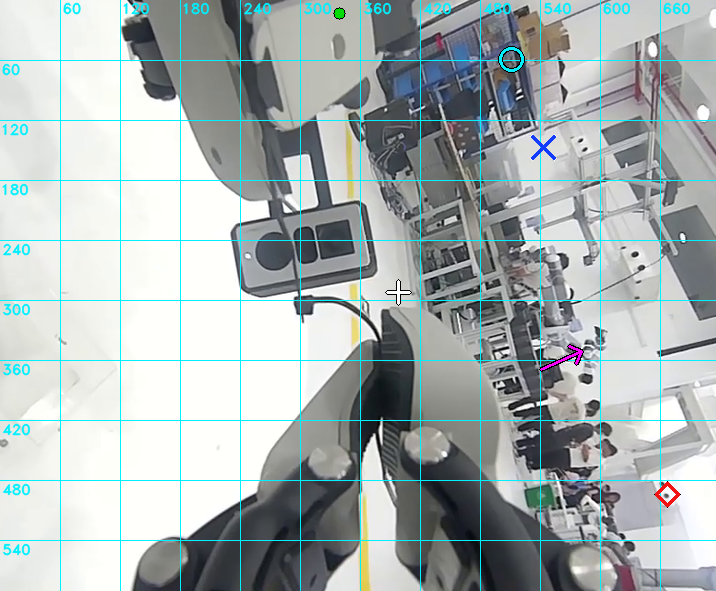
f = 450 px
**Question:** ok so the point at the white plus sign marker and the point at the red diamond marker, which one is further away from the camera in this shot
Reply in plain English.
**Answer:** Between the point at the white plus sign marker and the point at the red diamond marker, the one lying at greater depth is the point at the red diamond marker.

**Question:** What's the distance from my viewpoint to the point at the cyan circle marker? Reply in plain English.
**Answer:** Seen from the camera, the point at the cyan circle marker lies at a depth of 15.8 feet.

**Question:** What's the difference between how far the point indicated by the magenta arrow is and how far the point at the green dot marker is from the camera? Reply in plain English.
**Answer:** The offset in depth of the point indicated by the magenta arrow relative to the point at the green dot marker is 14.8 feet.

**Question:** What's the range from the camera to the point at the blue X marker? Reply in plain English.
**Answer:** From the viewpoint of this photo, the point at the blue X marker is 20.3 feet away.

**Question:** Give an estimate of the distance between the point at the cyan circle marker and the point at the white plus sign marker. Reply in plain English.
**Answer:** Measured in 3D, the distance from the point at the cyan circle marker to the point at the white plus sign marker is 9.3 feet.

